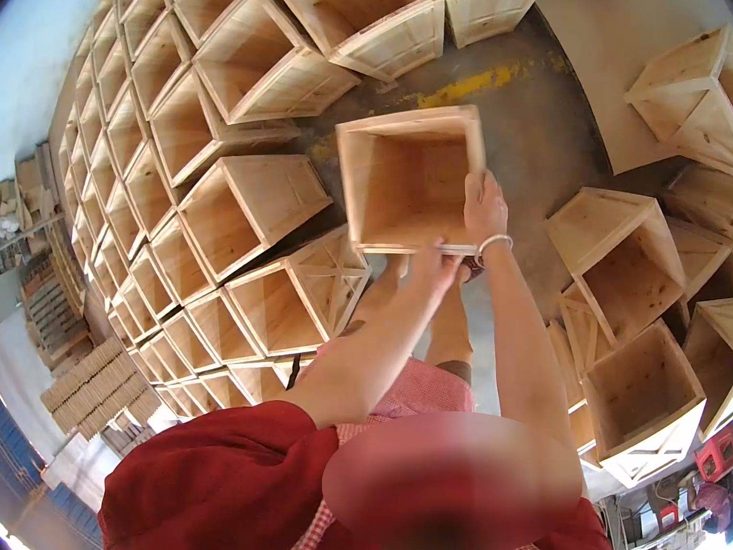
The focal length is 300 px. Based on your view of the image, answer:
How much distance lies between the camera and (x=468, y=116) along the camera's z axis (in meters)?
0.398

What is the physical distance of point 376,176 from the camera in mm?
644

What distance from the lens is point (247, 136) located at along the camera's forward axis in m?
0.721

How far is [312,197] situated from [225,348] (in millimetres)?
632

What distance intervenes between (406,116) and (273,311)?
673 millimetres

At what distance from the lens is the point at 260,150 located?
791mm

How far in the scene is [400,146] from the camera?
0.758 metres

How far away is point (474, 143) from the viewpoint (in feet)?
1.381

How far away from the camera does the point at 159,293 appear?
1.014m

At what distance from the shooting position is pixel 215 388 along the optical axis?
1.075 metres

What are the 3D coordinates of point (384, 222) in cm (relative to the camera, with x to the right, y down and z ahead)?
(3.8, -11.4, 63.5)

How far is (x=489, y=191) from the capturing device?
406mm

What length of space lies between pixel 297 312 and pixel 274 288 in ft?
0.364

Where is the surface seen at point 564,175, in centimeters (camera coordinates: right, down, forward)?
(67.6, -34.1, 80.5)

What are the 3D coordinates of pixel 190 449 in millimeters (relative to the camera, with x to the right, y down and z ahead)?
(-104, 102, 129)

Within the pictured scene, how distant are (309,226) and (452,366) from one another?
2.268 feet

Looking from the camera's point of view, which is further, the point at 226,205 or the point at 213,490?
the point at 226,205

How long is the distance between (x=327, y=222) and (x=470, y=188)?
725mm

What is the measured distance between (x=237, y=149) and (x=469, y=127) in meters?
0.602
